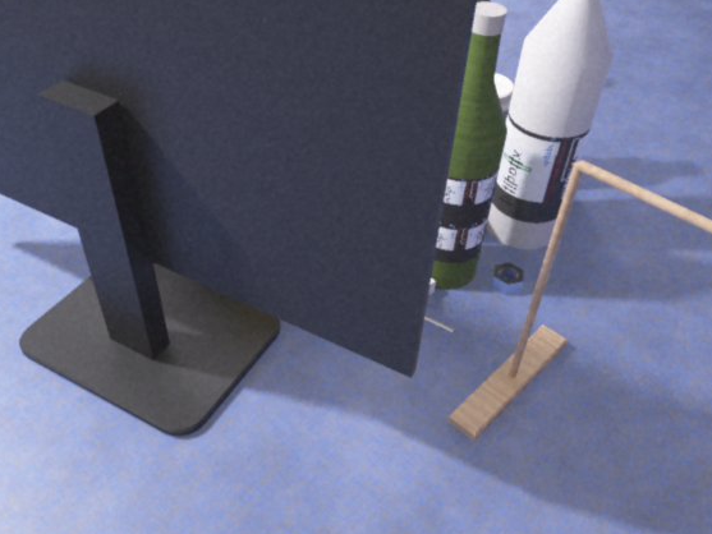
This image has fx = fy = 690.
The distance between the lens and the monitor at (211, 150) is 48.0 cm.
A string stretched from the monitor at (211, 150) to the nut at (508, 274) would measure 41.4 cm.
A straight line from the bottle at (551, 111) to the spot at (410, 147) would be 35.5 cm long.
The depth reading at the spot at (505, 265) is 77.4 cm.
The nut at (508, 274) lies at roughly 77.9 cm from the camera.
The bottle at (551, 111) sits 69.7 cm from the camera.
